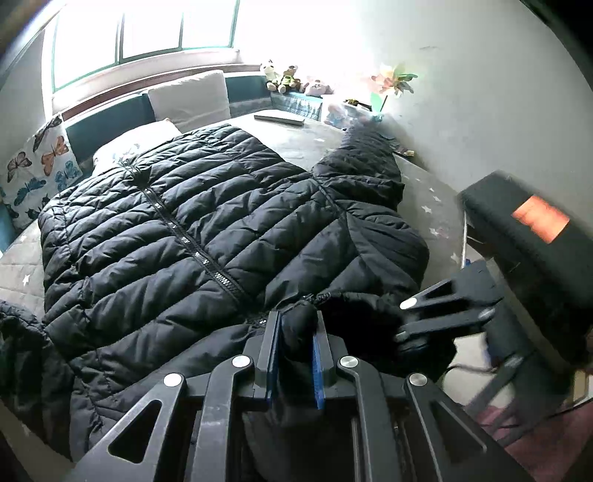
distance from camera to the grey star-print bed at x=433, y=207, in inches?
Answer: 14.7 in
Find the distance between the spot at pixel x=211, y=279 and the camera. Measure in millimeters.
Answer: 196 mm
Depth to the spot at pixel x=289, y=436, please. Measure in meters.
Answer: 0.119 m
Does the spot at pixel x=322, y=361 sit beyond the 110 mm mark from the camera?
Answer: no
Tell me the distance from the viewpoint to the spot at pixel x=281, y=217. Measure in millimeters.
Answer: 247 mm
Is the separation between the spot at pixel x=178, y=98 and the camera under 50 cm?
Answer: no
